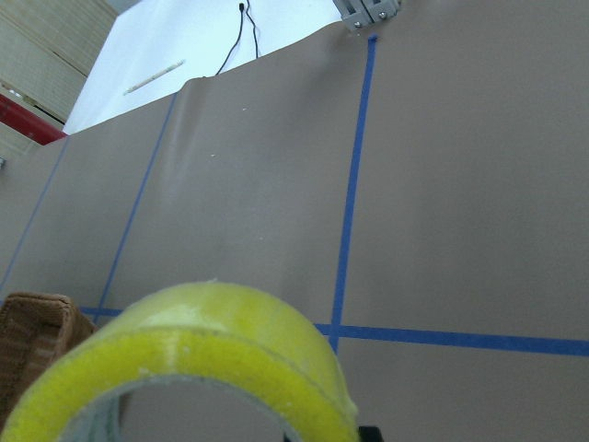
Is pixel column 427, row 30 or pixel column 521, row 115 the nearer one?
pixel column 521, row 115

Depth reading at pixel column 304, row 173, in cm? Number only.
49.8

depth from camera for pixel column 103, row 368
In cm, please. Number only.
9.7

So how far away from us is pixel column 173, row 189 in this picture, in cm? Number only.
66.1

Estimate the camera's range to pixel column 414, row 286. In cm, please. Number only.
35.4

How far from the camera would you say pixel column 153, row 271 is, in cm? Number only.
60.0

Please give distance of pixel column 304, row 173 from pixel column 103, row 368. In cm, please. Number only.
41.3

